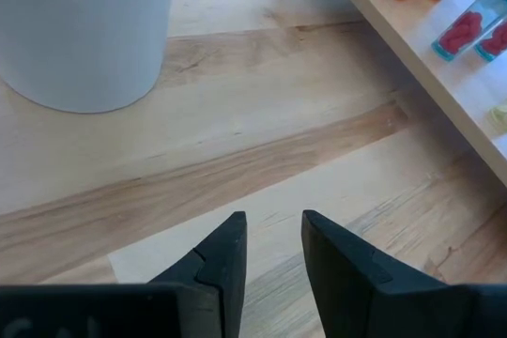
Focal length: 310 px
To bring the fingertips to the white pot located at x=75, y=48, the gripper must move 3.2 inches to the left, 2.4 inches up and 1.6 inches forward.
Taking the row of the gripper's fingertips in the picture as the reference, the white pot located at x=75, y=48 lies above it.
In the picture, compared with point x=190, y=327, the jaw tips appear higher.
